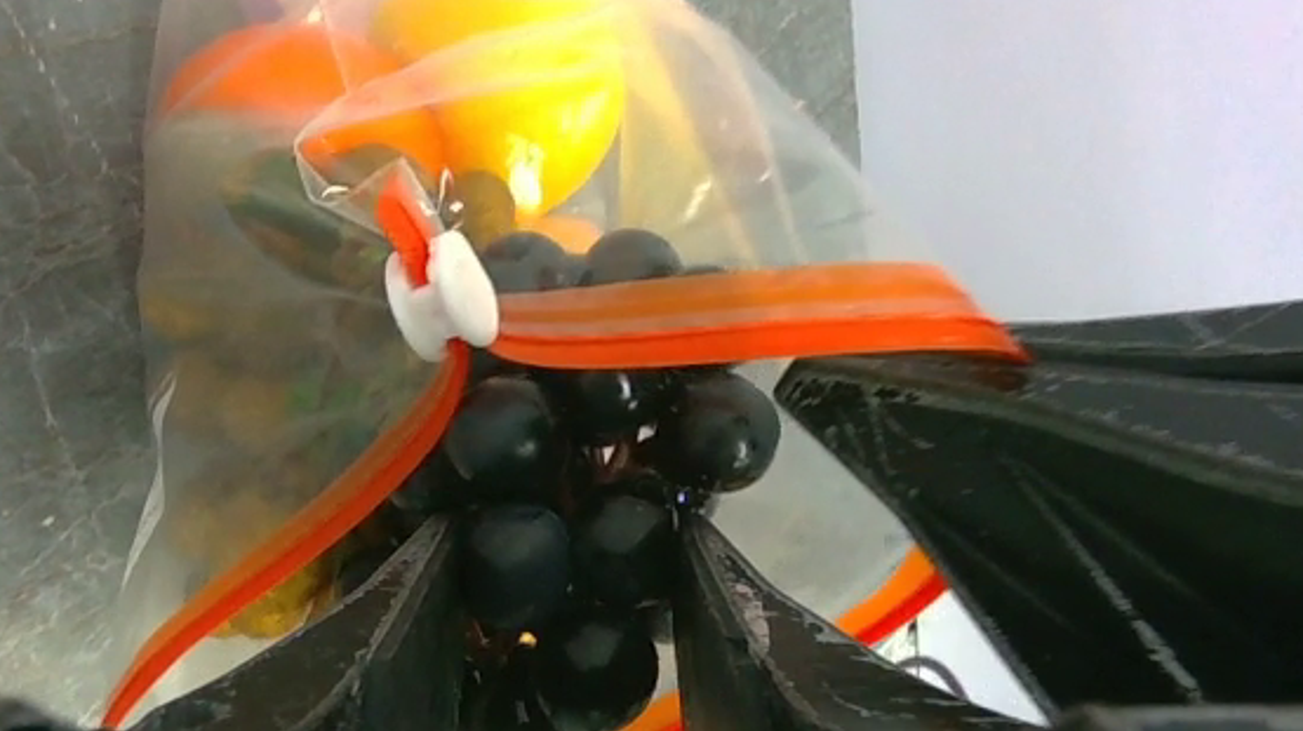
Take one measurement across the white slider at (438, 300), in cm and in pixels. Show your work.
Actual size ≈ 1.4 cm
Opposite edges: (395, 320), (487, 278)
Size in pixels = √((487 - 395)² + (320 - 278)²) = 101 px
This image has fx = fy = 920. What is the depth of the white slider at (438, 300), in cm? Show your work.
Depth = focal length × actual size / size in pixels = 920 × 1.4 / 101 = 12.8 cm
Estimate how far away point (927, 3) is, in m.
0.630
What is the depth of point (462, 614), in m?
0.133
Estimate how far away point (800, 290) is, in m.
0.126
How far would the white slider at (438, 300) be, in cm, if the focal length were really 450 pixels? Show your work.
Depth = focal length × actual size / size in pixels = 450 × 1.4 / 101 = 6.2 cm
